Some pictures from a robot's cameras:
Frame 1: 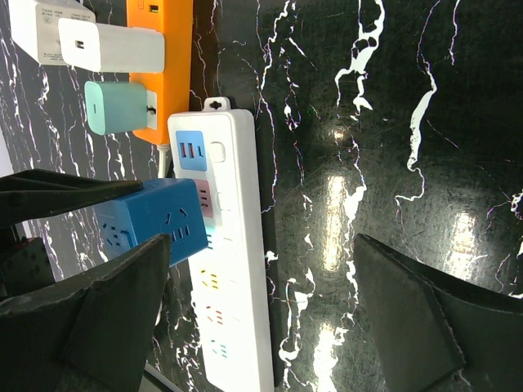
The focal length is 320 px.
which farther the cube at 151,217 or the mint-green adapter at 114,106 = mint-green adapter
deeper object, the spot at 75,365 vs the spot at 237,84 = spot at 237,84
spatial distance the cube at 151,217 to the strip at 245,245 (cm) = 8.2
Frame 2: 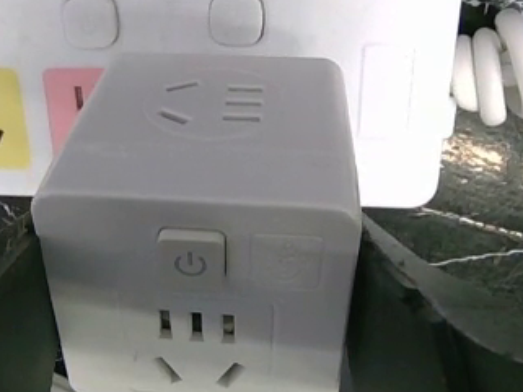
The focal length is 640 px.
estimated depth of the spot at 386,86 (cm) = 18.3
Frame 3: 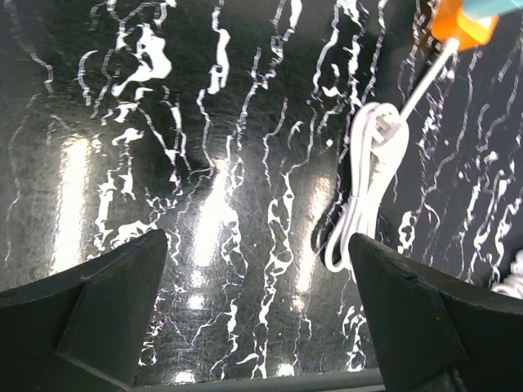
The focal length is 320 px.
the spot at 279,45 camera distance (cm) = 27.8
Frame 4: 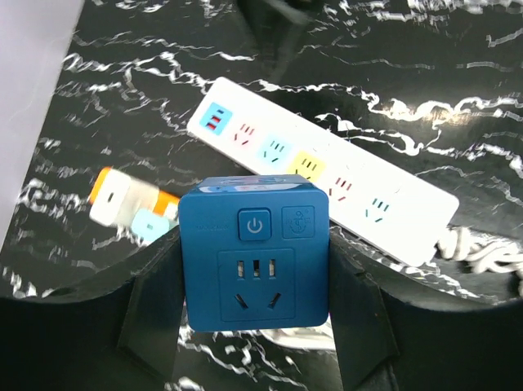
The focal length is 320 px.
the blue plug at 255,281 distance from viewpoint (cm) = 12.7
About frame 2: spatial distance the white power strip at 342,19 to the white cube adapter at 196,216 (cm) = 8.8
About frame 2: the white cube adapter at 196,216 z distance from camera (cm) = 11.2
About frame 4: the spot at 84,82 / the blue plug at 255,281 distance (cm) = 49.0
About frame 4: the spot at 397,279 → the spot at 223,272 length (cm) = 6.5
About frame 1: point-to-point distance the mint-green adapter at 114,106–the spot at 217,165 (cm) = 10.0
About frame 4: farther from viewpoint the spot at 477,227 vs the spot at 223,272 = spot at 477,227
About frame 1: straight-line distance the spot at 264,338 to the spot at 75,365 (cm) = 25.9
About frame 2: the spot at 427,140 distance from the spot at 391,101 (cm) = 1.7
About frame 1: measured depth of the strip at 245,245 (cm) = 26.8
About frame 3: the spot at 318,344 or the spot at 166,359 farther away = spot at 318,344
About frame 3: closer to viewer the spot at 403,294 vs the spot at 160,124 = spot at 403,294
